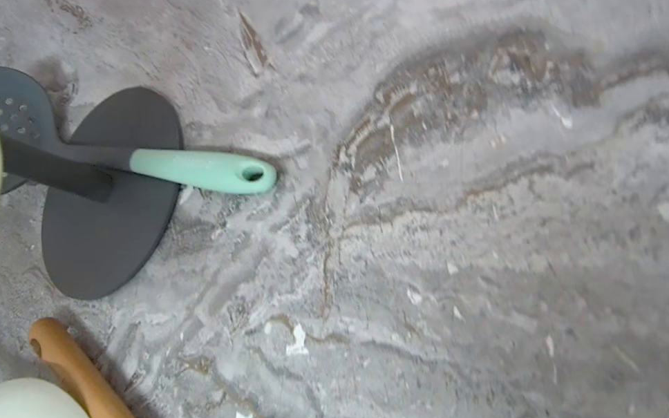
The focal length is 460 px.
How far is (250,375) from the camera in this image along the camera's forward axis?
0.227 meters

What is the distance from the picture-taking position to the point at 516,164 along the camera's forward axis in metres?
0.187

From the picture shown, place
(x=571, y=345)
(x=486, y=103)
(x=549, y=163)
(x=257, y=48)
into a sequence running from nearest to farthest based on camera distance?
(x=571, y=345) → (x=549, y=163) → (x=486, y=103) → (x=257, y=48)

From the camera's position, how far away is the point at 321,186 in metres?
0.236

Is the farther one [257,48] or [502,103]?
[257,48]

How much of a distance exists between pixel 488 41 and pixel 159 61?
237 mm

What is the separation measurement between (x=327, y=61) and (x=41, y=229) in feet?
0.835

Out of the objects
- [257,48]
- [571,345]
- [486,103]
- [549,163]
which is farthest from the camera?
[257,48]

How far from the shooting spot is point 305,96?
0.849 feet

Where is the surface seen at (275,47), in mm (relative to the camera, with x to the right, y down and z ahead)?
(-35, -90, 282)

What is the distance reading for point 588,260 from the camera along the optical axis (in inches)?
6.44

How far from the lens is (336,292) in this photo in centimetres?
21.5

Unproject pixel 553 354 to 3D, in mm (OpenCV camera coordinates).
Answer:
(79, 49, 161)

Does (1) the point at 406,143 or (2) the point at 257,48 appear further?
(2) the point at 257,48

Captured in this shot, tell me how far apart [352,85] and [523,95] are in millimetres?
88

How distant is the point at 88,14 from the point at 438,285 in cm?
39.1

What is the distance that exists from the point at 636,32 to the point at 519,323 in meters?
0.115

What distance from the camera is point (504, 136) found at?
0.193 meters

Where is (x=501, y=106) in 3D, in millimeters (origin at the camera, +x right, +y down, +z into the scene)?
(72, -41, 198)

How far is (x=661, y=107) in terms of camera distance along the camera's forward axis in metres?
0.165

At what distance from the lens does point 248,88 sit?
285 mm

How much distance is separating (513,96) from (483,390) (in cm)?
11.4
